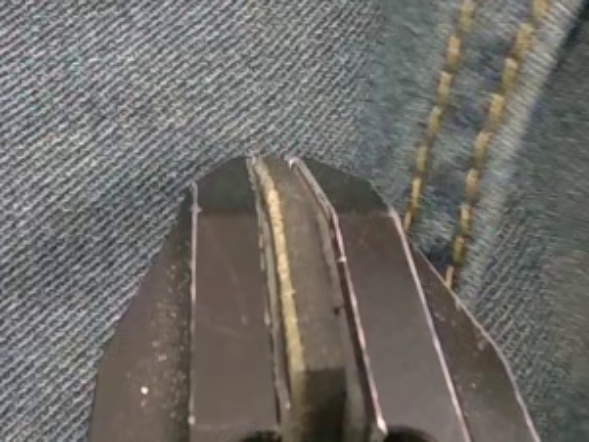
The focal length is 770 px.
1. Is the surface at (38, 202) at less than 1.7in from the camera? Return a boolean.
False
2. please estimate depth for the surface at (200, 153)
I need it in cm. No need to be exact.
Somewhere near 9cm.
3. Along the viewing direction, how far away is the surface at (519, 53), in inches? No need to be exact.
3in or so.
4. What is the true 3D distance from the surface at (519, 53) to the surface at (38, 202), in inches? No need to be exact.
Straight line: 2in.
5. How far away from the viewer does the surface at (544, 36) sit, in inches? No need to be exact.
3in from the camera.
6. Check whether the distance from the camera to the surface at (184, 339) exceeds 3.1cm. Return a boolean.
True
